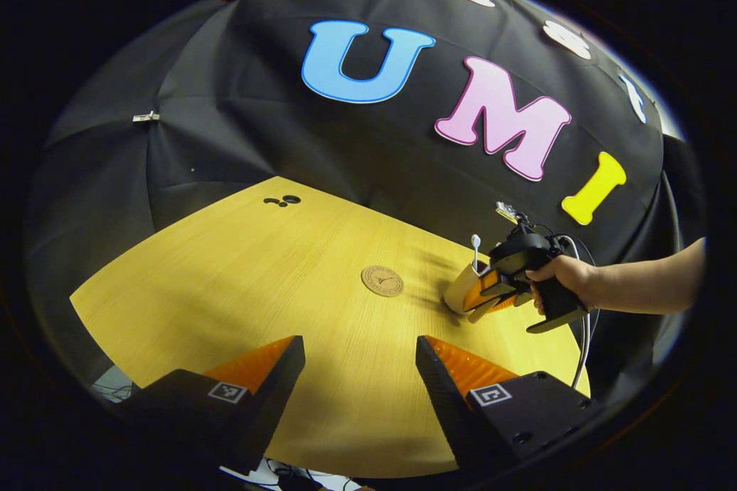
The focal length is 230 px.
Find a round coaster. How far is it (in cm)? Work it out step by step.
Position in the image: (381, 280)
Edge pixels: (362, 274), (403, 288)
Apparent size = sqrt((403 - 362)**2 + (288 - 274)**2) = 43 px
Real size ~ 9.0 cm
Depth = focal length * real size / apparent size = 230 * 9.0 / 43 = 48.1 cm
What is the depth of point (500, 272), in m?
0.297
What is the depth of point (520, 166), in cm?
50.8
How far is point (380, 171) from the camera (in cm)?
64.0
